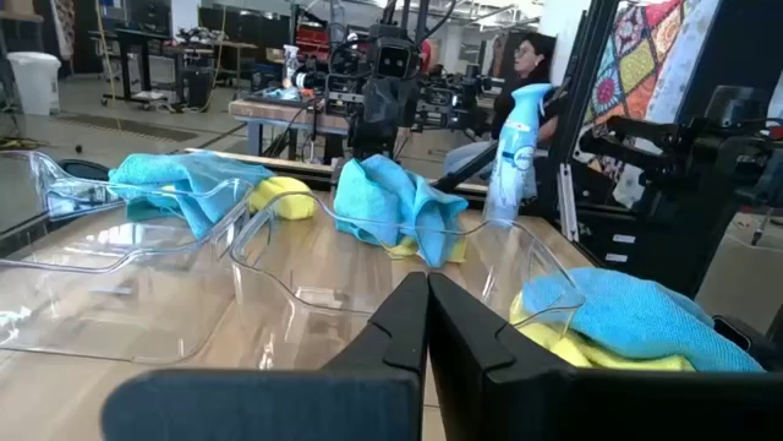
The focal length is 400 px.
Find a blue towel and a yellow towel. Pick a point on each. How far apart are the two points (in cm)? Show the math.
Blue towel: pixel (384, 195), depth ≈ 53.8 cm
Yellow towel: pixel (569, 347), depth ≈ 32.2 cm
Gap across the image ≈ 20.9 cm
Depth gap = 53.8 − 32.2 = 21.6 cm
Distance = √(gap across the image² + depth gap²) = √(20.9² + 21.6²) = 30.1 cm
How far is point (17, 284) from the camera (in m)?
0.375
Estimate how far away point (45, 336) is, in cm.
32.0
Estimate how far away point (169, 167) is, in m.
0.503
